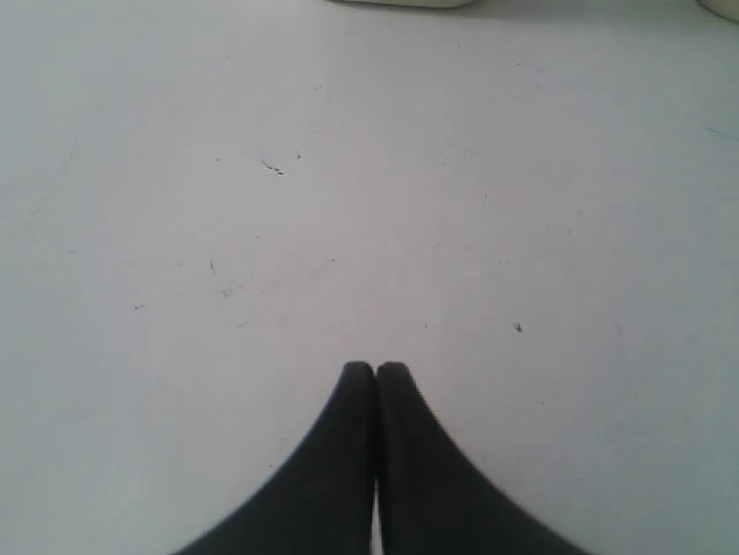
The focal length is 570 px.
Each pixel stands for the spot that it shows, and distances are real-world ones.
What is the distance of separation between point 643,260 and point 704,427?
3.32 inches

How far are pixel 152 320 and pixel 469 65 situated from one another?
0.259m

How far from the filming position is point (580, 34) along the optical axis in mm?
413

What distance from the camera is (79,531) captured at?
18.4 centimetres

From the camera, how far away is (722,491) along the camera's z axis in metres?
0.207

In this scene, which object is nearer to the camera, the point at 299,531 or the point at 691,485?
the point at 299,531

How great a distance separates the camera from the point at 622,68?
1.269 feet

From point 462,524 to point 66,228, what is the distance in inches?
9.99

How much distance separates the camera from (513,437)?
8.45 inches

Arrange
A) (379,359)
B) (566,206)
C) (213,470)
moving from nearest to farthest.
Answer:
1. (213,470)
2. (379,359)
3. (566,206)

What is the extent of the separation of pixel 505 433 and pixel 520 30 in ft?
0.996

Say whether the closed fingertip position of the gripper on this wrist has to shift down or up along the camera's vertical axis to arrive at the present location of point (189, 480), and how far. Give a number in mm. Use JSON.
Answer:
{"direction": "down", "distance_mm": 46}

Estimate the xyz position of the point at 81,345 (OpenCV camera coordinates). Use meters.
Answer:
(-0.113, 0.037, 0.227)

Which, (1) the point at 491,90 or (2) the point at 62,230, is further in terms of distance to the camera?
(1) the point at 491,90

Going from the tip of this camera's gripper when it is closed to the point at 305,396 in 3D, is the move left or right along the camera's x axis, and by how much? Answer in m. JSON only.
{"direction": "left", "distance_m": 0.025}

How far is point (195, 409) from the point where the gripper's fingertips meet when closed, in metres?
0.117

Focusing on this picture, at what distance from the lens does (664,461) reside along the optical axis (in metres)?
0.213

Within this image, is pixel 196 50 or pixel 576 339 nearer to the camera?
pixel 576 339

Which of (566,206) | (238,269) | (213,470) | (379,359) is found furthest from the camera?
(566,206)

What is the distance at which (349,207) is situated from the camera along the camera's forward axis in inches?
11.28

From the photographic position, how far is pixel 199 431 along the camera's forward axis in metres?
0.207

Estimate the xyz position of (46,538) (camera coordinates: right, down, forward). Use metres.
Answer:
(-0.102, 0.091, 0.182)

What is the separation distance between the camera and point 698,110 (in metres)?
0.363

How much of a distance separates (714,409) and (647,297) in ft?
0.181

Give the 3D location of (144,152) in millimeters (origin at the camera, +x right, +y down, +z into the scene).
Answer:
(-118, -53, 303)

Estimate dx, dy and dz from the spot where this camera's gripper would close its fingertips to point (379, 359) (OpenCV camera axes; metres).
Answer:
(0.003, 0.012, 0.112)

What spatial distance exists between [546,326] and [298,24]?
27.0 cm
